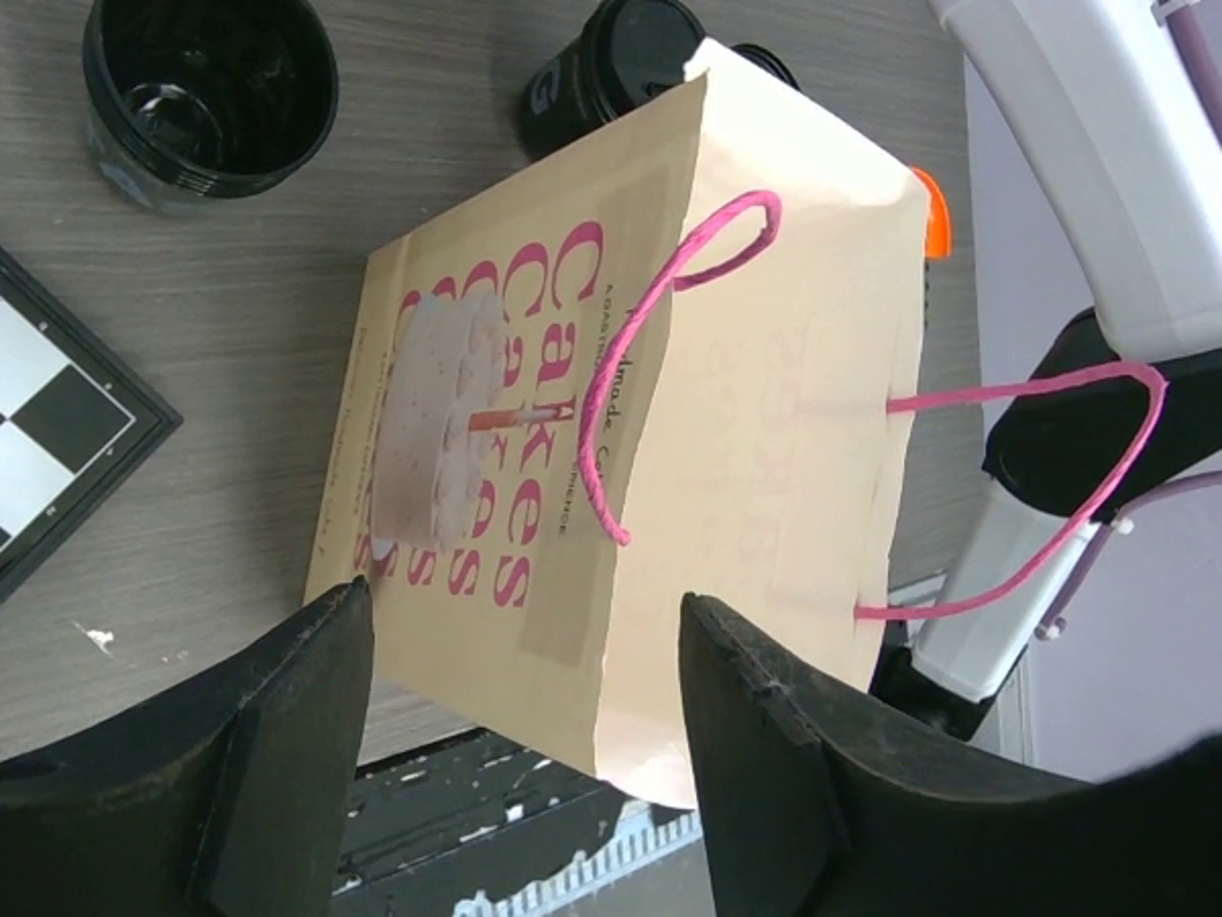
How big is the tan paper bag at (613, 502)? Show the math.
Actual span ≈ 21.2 cm
Opposite edges: (565, 762), (696, 55)
Span in the image = √((696 − 565)² + (762 − 55)²) = 719 px
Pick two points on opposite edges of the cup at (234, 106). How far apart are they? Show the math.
Actual span ≈ 8.9 cm
Opposite edges: (90, 106), (335, 106)
Span in the image = 335 − 90 = 245 px
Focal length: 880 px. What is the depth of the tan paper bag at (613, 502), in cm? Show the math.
Distance from the camera = focal length × actual span ÷ span in the image = 880 × 21.2 ÷ 719 = 25.9 cm
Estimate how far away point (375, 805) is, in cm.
49.2
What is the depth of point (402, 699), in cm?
50.0
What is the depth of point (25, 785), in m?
0.062
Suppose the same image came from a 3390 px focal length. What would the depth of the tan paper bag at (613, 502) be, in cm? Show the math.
Distance from the camera = focal length × actual span ÷ span in the image = 3390 × 21.2 ÷ 719 = 100.0 cm
